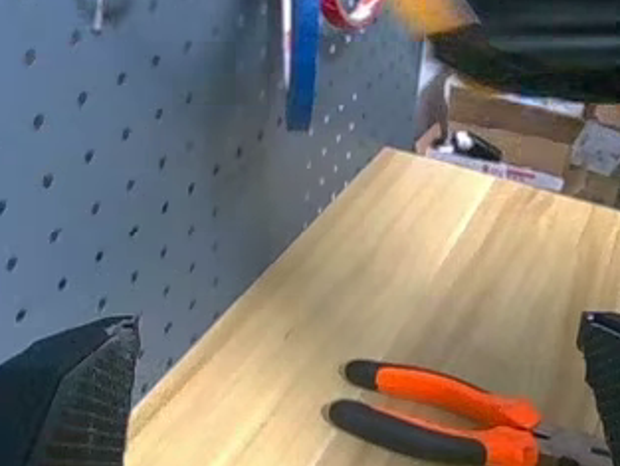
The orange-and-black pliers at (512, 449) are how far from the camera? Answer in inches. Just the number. 15
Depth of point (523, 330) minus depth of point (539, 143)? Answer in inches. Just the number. -25
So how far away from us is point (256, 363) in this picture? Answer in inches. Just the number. 17
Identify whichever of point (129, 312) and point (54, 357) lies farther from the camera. point (129, 312)
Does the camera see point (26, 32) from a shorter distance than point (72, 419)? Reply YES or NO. NO
